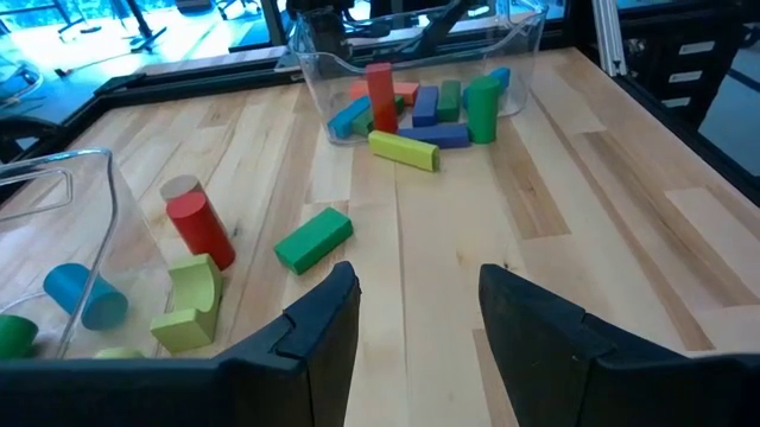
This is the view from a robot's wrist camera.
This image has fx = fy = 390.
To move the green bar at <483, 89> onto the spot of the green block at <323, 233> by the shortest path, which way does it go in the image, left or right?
Left

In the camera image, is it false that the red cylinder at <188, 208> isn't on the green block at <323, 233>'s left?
Yes

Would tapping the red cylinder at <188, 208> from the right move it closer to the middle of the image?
No

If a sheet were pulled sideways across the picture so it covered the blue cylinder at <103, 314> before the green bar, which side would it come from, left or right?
Left

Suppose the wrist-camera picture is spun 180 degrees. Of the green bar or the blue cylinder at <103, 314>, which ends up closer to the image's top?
The blue cylinder

